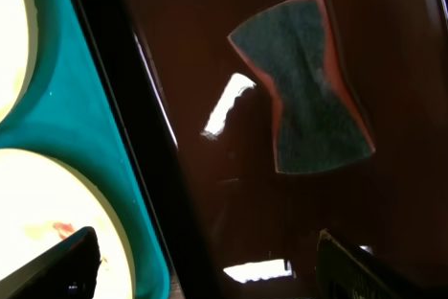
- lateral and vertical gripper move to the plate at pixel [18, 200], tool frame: left 15.0 centimetres and down 8.2 centimetres
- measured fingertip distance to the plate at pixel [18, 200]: 21.4 centimetres
